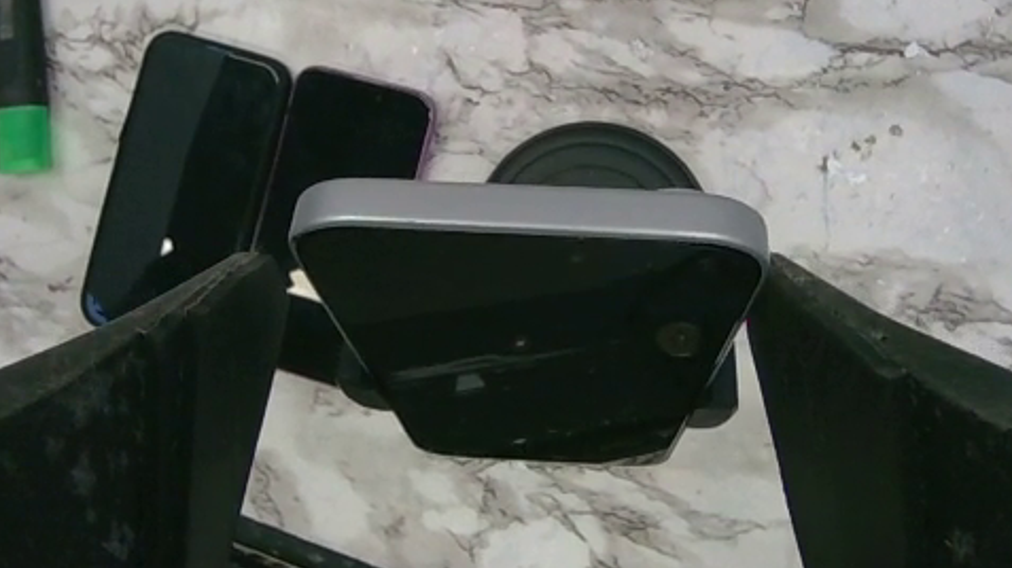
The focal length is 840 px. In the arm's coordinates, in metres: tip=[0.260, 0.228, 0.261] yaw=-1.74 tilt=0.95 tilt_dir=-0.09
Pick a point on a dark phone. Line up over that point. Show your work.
Dark phone: pixel (353, 128)
Spot straight below the gripper: (508, 276)
Error right in the image ≈ -0.109 m
Error up in the image ≈ 0.056 m
Image right, in the arm's axes = (cos(yaw), sin(yaw)) = (cos(-1.74), sin(-1.74)) = (-0.168, -0.986)
Image up, in the arm's axes = (-sin(yaw), cos(yaw)) = (0.986, -0.168)
Move = error right × image right + error up × image up = -0.109 × (-0.168, -0.986) + 0.056 × (0.986, -0.168) = (0.074, 0.098) m
Target = tip + move = (0.260, 0.228) + (0.074, 0.098) = (0.334, 0.326) m
Distance to move = √(0.074² + 0.098²) = 0.123 m
Lined up before the move (within 0.02 m)? 0.123 ≥ 0.02, so no
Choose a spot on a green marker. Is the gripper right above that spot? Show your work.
Green marker: pixel (22, 138)
Spot straight below the gripper: (508, 276)
Error right in the image ≈ -0.276 m
Error up in the image ≈ 0.055 m
Image right, in the arm's axes = (cos(yaw), sin(yaw)) = (cos(-1.74), sin(-1.74)) = (-0.168, -0.986)
Image up, in the arm's axes = (-sin(yaw), cos(yaw)) = (0.986, -0.168)
Move = error right × image right + error up × image up = -0.276 × (-0.168, -0.986) + 0.055 × (0.986, -0.168) = (0.101, 0.263) m
Target = tip + move = (0.260, 0.228) + (0.101, 0.263) = (0.361, 0.491) m
Distance to move = √(0.101² + 0.263²) = 0.282 m
Lined up (within 0.02 m)? 0.282 ≥ 0.02, so no
